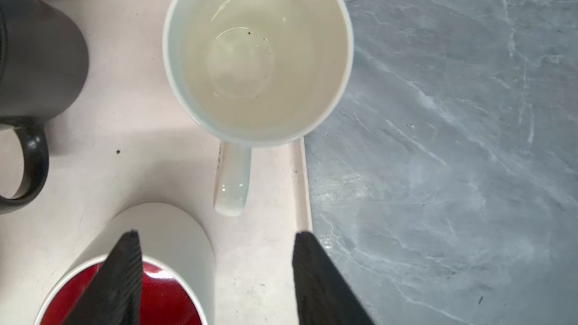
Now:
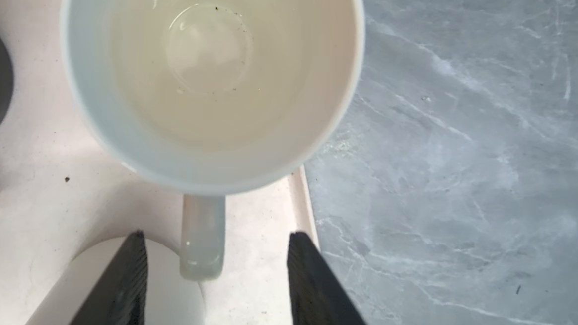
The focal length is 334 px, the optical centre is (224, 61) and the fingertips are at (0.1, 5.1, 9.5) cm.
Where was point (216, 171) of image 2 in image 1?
[247, 136]
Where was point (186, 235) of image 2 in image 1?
[223, 177]
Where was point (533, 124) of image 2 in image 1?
[500, 159]
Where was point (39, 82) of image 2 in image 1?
[107, 73]
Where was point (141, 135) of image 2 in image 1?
[199, 107]
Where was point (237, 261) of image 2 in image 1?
[244, 238]
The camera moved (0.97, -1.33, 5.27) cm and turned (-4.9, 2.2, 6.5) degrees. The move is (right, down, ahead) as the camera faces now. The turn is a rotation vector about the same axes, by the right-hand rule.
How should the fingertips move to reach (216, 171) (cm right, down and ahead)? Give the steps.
Match in image 1: (247, 136)
Lens distortion: small
With the camera's turn undone = (247, 136) rotated by (4.9, -2.2, -6.5) degrees = (241, 104)
Shift in y = 104 - 171 = -67 px
Pixels from centre = 104 - 61 = 43 px
Depth = (focal length × move down - pixels from centre × move ahead) / shift = (334 × (-1.33) - 43 × 5.27) / (-67) = (-444.22 - 226.61) / (-67) = -670.83 / (-67) = 10.0 cm
Right of the camera ≈ -0.2 cm
Down from the camera ≈ 3.1 cm
From the fingertips = (right, down, depth) - fingertips = (-0.2, 3.1, 10.0) - (0.1, 5.1, 9.5) = (-0.3, -2.0, 0.5) cm
If I closed now, would that point be between the fingertips? maybe
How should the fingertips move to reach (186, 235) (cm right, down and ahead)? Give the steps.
Match in image 1: (223, 177)
Lens distortion: small
With the camera's turn undone = (223, 177) rotated by (4.9, -2.2, -6.5) degrees = (222, 146)
Shift in y = 146 - 235 = -89 px
Pixels from centre = 146 - 61 = 85 px
Depth = (focal length × move down - pixels from centre × move ahead) / shift = (334 × (-1.33) - 85 × 5.27) / (-89) = (-444.22 - 447.95) / (-89) = -892.17 / (-89) = 10.0 cm
Right of the camera ≈ -1.1 cm
Down from the camera ≈ 4.8 cm
From the fingertips = (right, down, depth) - fingertips = (-1.1, 4.8, 10.0) - (0.1, 5.1, 9.5) = (-1.2, -0.3, 0.5) cm
If I closed now, would that point be between the fingertips? maybe
